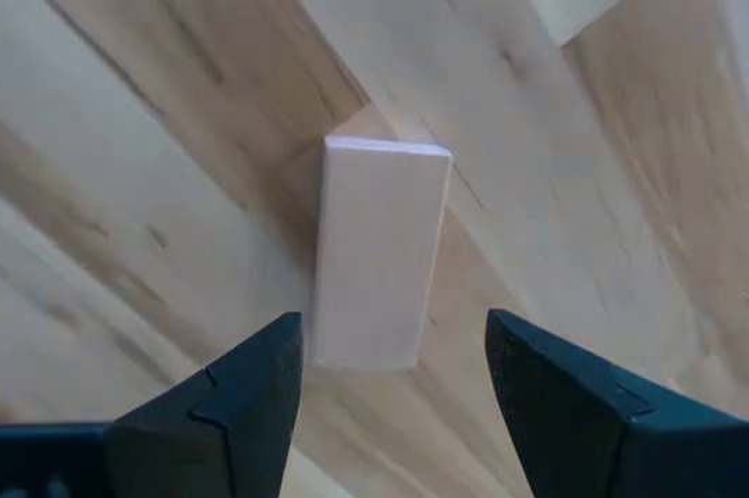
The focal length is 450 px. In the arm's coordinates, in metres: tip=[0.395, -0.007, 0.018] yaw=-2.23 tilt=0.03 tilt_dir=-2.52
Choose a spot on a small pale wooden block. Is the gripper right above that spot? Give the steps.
Small pale wooden block: at (383, 195)
Spot straight below the gripper: (392, 301)
Offset right in the image ≈ -0.003 m
Offset up in the image ≈ 0.030 m
Image right, in the arm's axes = (cos(yaw), sin(yaw)) = (cos(-2.23), sin(-2.23)) = (-0.612, -0.790)
Image up, in the arm's axes = (-sin(yaw), cos(yaw)) = (0.790, -0.612)
Move = offset right * image right + offset up * image up = -0.003 * (-0.612, -0.790) + 0.030 * (0.790, -0.612) = (0.026, -0.016) m
Goal = tip + move = (0.395, -0.007) + (0.026, -0.016) = (0.421, -0.023) m
Distance to move = sqrt(0.026^2 + (-0.016)^2) = 0.031 m
Lined up (within 0.02 m)? 0.031 >= 0.02, so no
